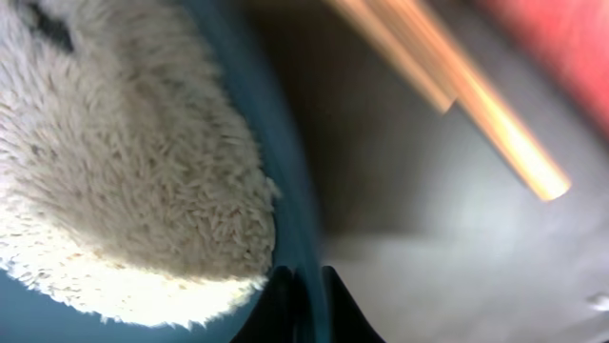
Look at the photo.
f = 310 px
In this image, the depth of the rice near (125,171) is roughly ten centimetres.
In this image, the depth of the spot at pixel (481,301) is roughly eleven centimetres.
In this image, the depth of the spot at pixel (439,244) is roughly ten centimetres.
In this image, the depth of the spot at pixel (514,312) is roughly eleven centimetres.
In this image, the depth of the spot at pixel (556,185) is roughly nine centimetres.
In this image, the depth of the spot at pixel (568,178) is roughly nine centimetres.
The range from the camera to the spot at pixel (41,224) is eleven centimetres.
